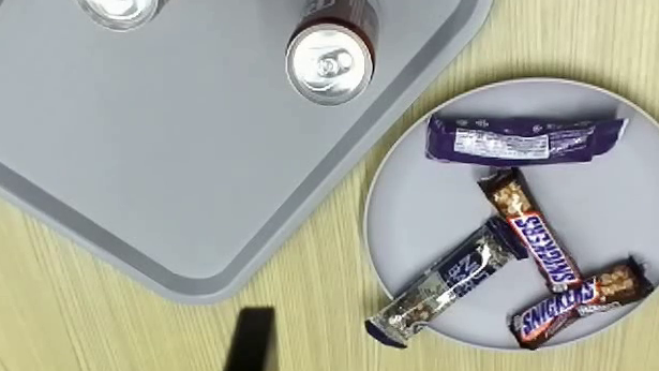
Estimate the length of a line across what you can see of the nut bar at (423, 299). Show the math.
True size ≈ 15.3 cm
Edge pixels: (374, 337), (511, 234)
Size in pixels = √((511 - 374)² + (337 - 234)²) = 171 px
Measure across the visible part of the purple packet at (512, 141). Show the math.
True size ≈ 14.2 cm
Edge pixels: (427, 140), (615, 143)
Size in pixels = √((615 - 427)² + (143 - 140)²) = 188 px
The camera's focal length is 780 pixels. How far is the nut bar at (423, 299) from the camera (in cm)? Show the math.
Distance = focal length · true size / size in pixels = 780 · 15.3 / 171 = 69.8 cm
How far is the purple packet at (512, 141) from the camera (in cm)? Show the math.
Distance = focal length · true size / size in pixels = 780 · 14.2 / 188 = 58.9 cm
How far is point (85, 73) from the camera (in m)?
0.62
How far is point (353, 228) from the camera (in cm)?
68.0
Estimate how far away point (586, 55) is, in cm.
58.0
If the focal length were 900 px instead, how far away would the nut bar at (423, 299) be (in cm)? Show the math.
Distance = focal length · true size / size in pixels = 900 · 15.3 / 171 = 80.5 cm
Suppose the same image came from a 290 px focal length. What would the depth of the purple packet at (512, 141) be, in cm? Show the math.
Distance = focal length · true size / size in pixels = 290 · 14.2 / 188 = 21.9 cm
